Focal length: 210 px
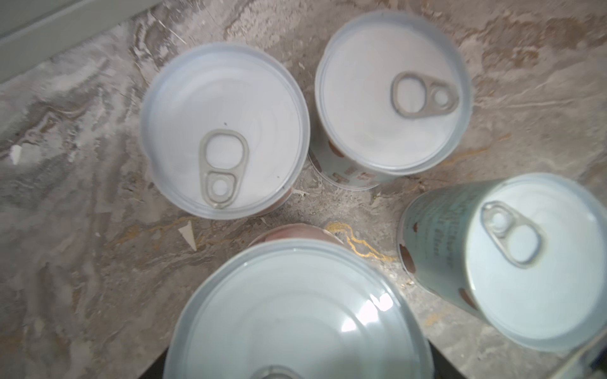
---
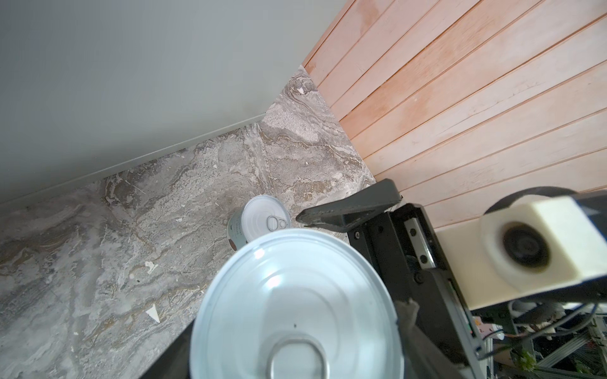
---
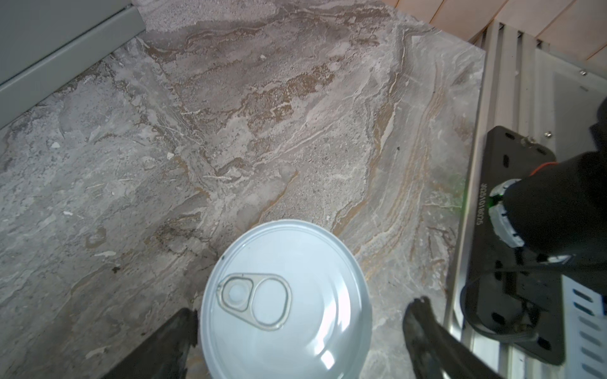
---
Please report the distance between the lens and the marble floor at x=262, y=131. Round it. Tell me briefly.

Maybe 20 centimetres.

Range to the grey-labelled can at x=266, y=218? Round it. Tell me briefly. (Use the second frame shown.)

Roughly 29 centimetres.

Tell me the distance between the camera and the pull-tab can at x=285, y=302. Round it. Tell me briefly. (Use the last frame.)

Maybe 10 centimetres.

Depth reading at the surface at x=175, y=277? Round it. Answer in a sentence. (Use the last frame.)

Its depth is about 15 centimetres.

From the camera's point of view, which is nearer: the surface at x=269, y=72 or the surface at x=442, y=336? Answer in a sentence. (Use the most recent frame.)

The surface at x=442, y=336 is nearer.

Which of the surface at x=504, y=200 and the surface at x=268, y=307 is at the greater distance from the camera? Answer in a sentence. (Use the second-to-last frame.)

It's the surface at x=504, y=200.

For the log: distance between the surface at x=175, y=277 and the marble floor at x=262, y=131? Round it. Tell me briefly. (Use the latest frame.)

Best guess: 13 centimetres.

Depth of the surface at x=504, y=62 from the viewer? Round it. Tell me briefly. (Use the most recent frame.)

Looks like 29 centimetres.

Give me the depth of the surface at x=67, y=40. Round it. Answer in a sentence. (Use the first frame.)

That's 15 centimetres.

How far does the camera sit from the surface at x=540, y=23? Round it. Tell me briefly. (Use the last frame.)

31 centimetres or so.

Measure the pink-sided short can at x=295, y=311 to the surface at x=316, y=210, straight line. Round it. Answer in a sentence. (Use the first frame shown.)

I'd say 10 centimetres.

